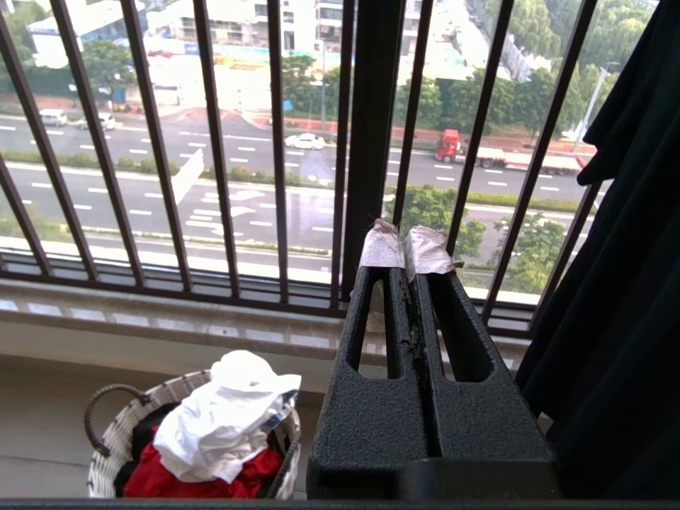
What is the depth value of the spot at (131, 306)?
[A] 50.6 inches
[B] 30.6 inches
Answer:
A
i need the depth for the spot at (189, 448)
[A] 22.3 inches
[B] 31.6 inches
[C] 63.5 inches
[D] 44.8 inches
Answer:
B
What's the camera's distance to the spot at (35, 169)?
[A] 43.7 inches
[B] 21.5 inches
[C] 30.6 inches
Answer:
A
